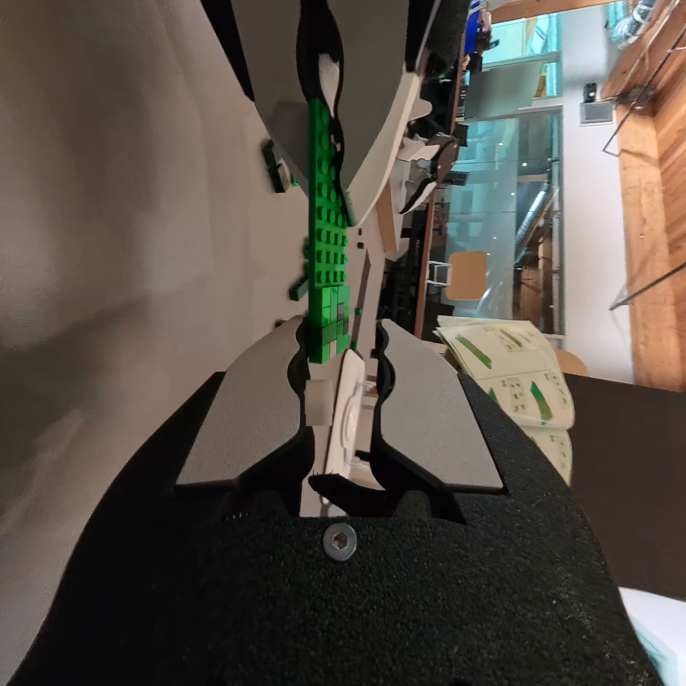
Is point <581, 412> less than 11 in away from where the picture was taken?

No

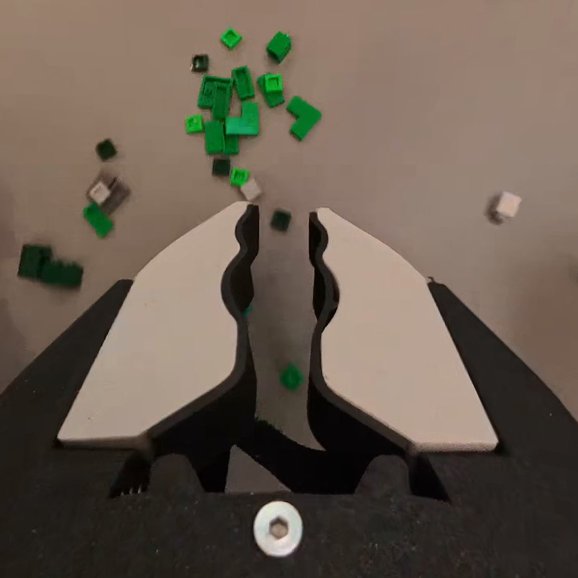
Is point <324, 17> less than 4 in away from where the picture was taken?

No

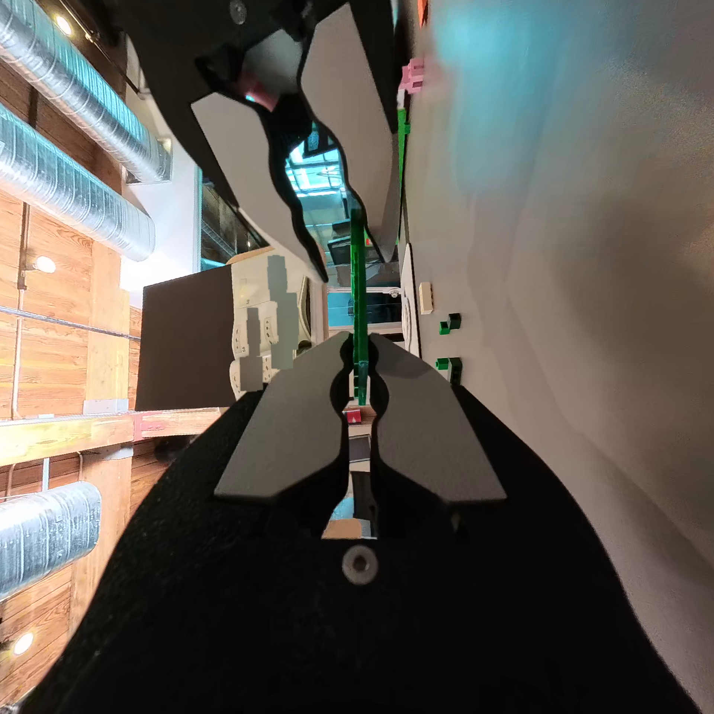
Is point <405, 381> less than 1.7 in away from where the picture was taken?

No

